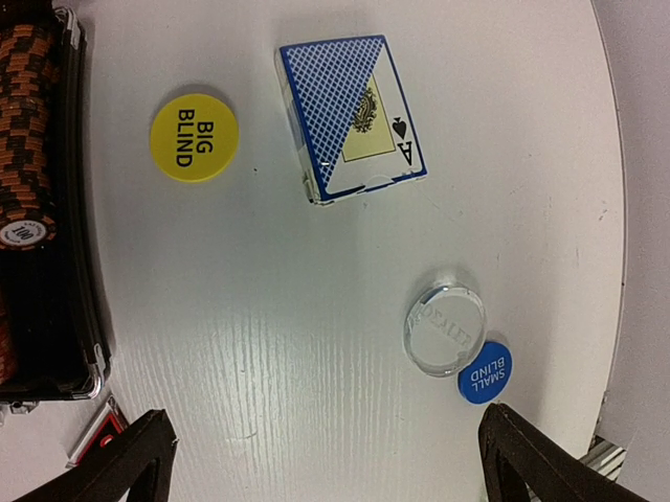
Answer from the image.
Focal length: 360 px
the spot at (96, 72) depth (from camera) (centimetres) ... 16.4
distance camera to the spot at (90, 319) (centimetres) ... 14.9
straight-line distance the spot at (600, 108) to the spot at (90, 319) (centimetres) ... 44.6
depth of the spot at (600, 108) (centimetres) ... 27.0
